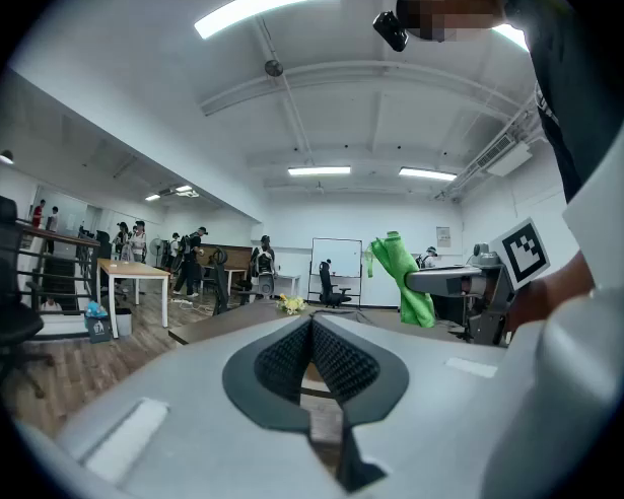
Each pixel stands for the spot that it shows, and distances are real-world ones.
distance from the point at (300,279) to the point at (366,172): 3.1 m
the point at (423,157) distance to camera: 2.4 m
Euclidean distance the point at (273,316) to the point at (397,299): 3.6 m
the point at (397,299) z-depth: 3.5 m
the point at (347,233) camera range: 3.9 m
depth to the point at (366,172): 3.2 m
